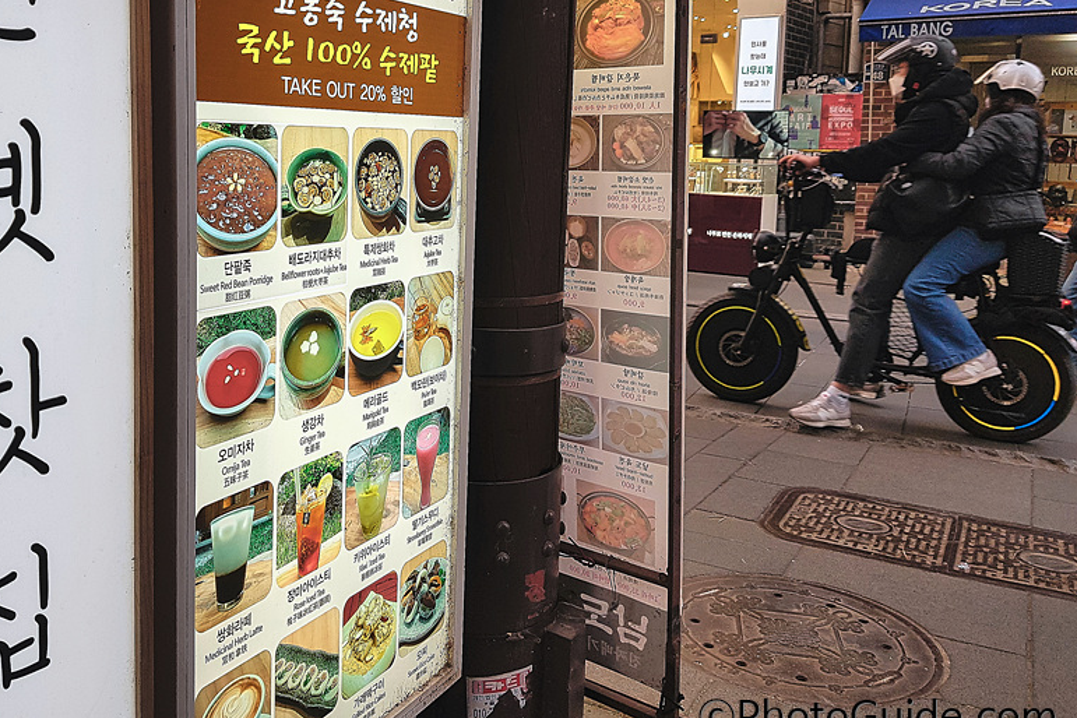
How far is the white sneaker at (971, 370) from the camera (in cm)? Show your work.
Edge pixels: (942, 381), (994, 354)
Actual span across the view ~ 25.2 cm
Span in the image = sqrt((994 - 942)**2 + (381 - 354)**2) = 59 px
Focal length ~ 940 px
Depth = focal length * actual span / span in the image = 940 * 25.2 / 59 = 401.5 cm
